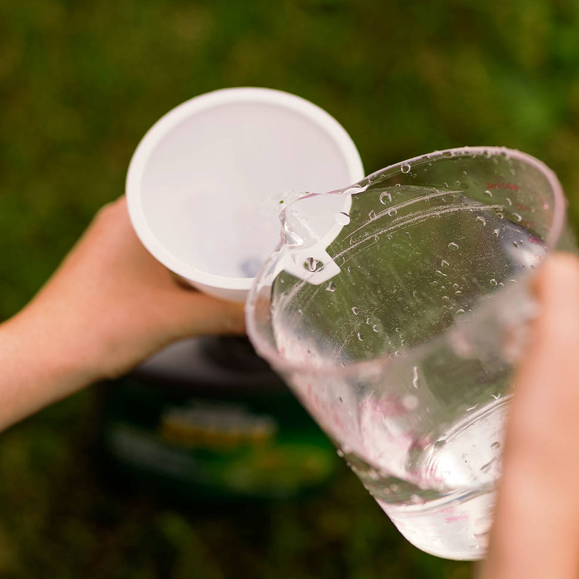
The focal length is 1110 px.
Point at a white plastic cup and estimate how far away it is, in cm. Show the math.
Pixel: (231, 181)
Edges: (144, 245), (322, 110)
Size in the image = sqrt((322 - 144)**2 + (245 - 110)**2) = 223 px
Physical size ~ 10.0 cm
Distance = focal length * physical size / size in the image = 1110 * 10.0 / 223 = 49.8 cm
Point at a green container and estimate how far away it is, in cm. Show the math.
Pixel: (211, 426)
Edges: (101, 401), (336, 455)
Size in the image = sqrt((336 - 101)**2 + (455 - 401)**2) = 241 px
Physical size ~ 14.3 cm
Distance = focal length * physical size / size in the image = 1110 * 14.3 / 241 = 65.9 cm
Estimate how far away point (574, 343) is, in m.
0.350
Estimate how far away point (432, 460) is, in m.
0.469
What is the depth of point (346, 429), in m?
0.436
